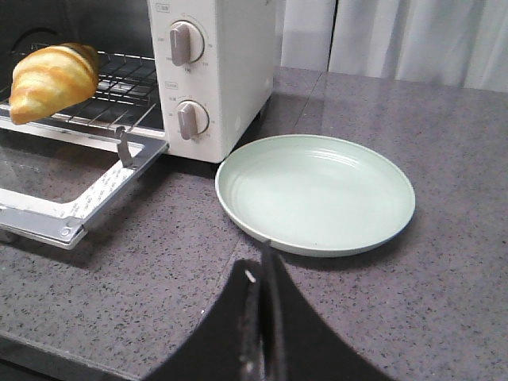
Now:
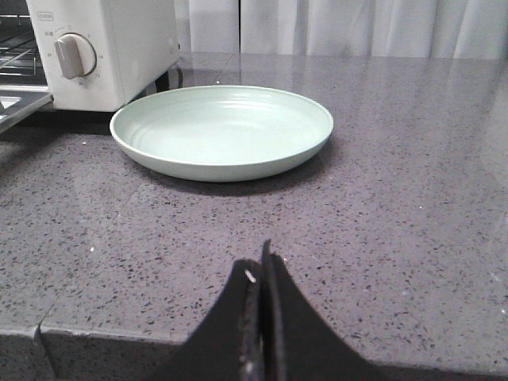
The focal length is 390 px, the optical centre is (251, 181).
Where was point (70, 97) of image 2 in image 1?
[182, 147]
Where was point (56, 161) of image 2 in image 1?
[169, 206]
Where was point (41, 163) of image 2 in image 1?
[157, 207]
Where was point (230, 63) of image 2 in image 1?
[317, 87]
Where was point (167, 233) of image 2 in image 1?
hidden
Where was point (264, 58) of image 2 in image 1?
[352, 81]
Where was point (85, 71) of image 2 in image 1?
[198, 131]
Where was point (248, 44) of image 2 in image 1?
[337, 64]
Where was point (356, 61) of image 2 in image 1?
[447, 94]
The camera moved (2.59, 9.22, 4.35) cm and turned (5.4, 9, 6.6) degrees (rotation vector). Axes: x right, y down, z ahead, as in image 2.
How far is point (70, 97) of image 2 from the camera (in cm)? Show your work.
Same point in image 1: (182, 147)
Lens distortion: small
With the camera's turn undone = (182, 147) rotated by (-5.4, -9, -6.6) degrees = (115, 195)
Parallax in y = 195 - 97 = 98 px
Pixels from centre = 195 - 181 = 14 px
Depth = (focal length * move down - pixels from centre * move ahead) / parallax = (390 * 9.22 - 14 * 4.35) / 98 = (3595.8 - 60.9) / 98 = 3534.9 / 98 = 36.1 cm
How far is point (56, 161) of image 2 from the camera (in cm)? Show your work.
Same point in image 1: (169, 206)
Lens distortion: small
With the camera's turn undone = (169, 206) rotated by (-5.4, -9, -6.6) degrees = (107, 259)
Parallax in y = 259 - 161 = 98 px
Pixels from centre = 259 - 181 = 78 px
Depth = (focal length * move down - pixels from centre * move ahead) / parallax = (390 * 9.22 - 78 * 4.35) / 98 = (3595.8 - 339.3) / 98 = 3256.5 / 98 = 33.2 cm
